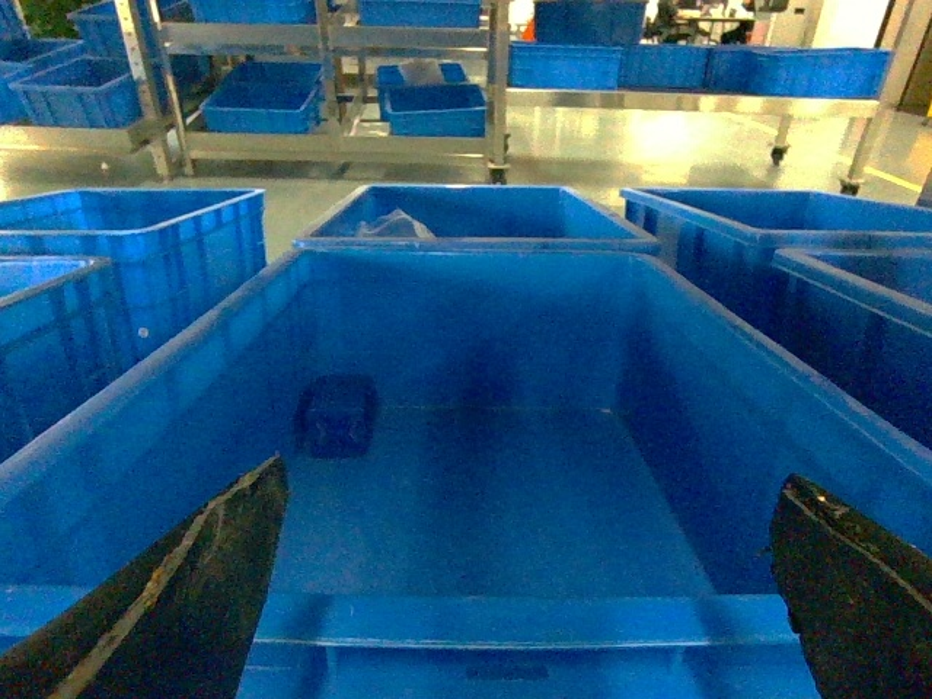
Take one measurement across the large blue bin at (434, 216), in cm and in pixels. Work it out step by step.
Actual span: about 33.9 cm
Opposite edges: (326, 214), (624, 221)
Span in the image = sqrt((624 - 326)^2 + (221 - 214)^2) = 298 px
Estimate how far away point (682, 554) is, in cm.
39.3
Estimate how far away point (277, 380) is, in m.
0.437
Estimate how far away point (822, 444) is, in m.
0.255
